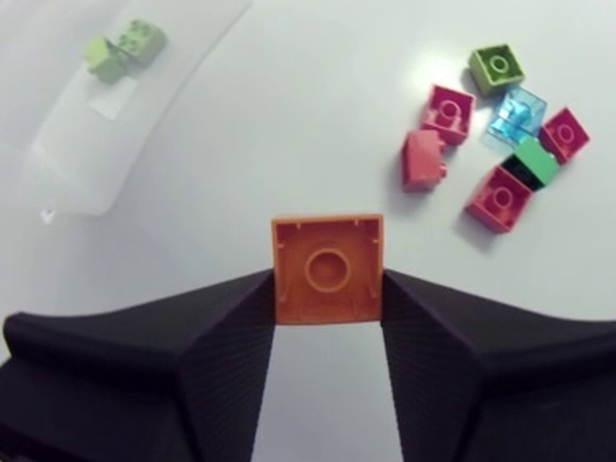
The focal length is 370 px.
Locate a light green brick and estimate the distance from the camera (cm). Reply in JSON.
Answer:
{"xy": [128, 45], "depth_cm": 22.2}

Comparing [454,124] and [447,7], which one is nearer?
[454,124]

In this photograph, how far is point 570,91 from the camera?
0.757 feet

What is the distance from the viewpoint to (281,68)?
0.260 meters

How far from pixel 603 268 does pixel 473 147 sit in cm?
14.1

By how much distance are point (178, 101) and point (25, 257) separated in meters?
0.204

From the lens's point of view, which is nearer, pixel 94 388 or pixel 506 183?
pixel 94 388

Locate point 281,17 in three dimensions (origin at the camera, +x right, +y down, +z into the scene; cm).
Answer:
(-2.3, -17.2, 26.6)

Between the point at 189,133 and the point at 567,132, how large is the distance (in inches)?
10.98

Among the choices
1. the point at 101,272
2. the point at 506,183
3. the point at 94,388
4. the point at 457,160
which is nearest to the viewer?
the point at 94,388

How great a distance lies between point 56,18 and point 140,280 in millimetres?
231

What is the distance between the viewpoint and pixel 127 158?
26.6cm

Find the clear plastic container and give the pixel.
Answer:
[48,107]

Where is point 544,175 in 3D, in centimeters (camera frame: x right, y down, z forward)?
(14.9, -3.1, 19.9)

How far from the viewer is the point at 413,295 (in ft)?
0.249

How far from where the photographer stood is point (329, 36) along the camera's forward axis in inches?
10.21

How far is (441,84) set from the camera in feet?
0.802

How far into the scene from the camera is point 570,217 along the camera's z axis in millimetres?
222

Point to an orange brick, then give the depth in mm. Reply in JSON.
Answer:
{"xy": [329, 268], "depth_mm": 105}

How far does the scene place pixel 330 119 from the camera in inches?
9.88
